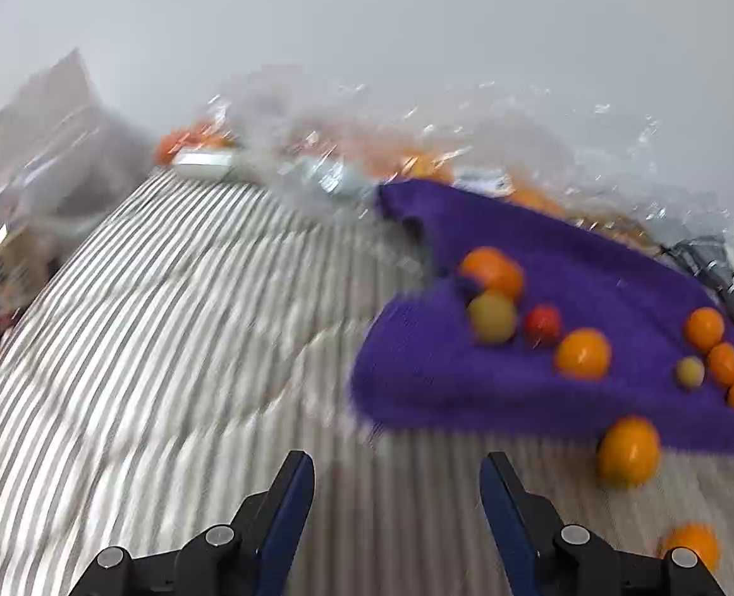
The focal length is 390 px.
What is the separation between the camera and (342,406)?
161 millimetres

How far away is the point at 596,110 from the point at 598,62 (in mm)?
91

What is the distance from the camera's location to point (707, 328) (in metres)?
0.236

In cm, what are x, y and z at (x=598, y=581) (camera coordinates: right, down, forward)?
(4.3, 5.1, 4.8)

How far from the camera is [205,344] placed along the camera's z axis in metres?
0.175

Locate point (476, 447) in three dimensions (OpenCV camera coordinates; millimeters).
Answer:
(47, 64, 154)

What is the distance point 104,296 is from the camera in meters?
0.189

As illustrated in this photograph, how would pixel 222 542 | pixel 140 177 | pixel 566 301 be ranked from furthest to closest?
pixel 140 177 > pixel 566 301 > pixel 222 542

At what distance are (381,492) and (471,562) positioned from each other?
1.70 inches

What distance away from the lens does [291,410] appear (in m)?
0.155

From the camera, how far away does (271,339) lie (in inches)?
7.31

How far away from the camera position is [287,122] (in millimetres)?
316

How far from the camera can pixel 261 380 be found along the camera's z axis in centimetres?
16.5

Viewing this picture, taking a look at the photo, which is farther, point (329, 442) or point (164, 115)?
point (164, 115)

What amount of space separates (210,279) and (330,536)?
158 millimetres

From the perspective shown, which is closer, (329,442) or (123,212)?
(329,442)

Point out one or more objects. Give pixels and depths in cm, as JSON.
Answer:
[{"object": "striped bedding", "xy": [151, 365], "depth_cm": 15.8}]

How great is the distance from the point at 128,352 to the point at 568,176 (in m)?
0.428
